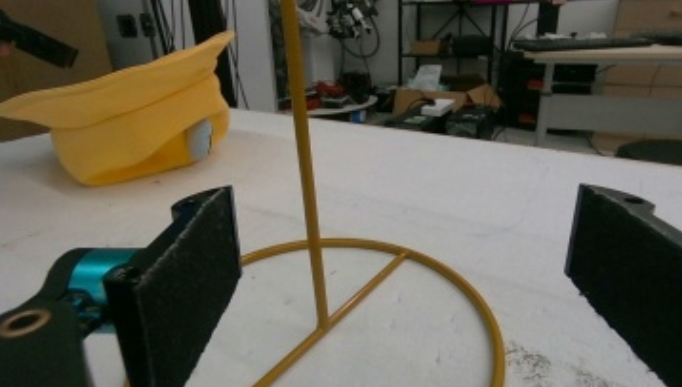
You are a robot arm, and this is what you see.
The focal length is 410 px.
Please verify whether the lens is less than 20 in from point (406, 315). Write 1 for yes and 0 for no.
1
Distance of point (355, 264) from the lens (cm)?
Roughly 23.7 cm from the viewpoint.
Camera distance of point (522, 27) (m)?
Around 2.818 m.
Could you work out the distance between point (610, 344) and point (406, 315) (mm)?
About 87 mm.
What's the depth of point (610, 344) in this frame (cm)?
Looks like 16.8 cm.
